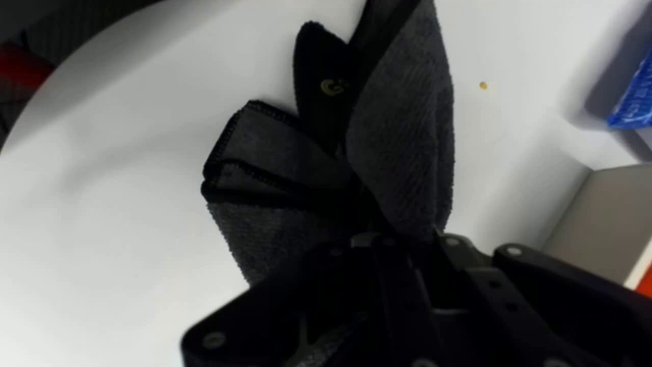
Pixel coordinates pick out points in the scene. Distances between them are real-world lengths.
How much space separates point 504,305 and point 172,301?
6.95 inches

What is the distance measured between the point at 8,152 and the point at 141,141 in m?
0.072

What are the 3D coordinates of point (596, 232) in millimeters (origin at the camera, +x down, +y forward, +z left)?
(24, 188, -135)

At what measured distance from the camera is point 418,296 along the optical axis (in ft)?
0.304

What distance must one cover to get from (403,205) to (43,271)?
0.200 meters

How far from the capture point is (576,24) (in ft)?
0.726

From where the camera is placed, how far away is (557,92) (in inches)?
8.63

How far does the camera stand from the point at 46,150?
0.206 meters

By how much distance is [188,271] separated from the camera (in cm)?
20.7

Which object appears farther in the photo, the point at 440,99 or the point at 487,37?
the point at 487,37

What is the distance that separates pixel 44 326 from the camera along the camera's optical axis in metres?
0.203

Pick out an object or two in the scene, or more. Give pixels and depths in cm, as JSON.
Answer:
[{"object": "tiny yellow crumb", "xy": [483, 86], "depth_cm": 21.7}]

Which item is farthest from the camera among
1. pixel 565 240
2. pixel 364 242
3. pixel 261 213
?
pixel 565 240

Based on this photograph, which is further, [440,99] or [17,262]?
[17,262]

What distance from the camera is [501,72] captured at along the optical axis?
0.715 feet

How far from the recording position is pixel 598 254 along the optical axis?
17.7 centimetres

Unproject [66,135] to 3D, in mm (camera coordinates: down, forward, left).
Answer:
(-27, 207, 145)

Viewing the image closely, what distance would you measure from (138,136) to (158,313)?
0.098 meters
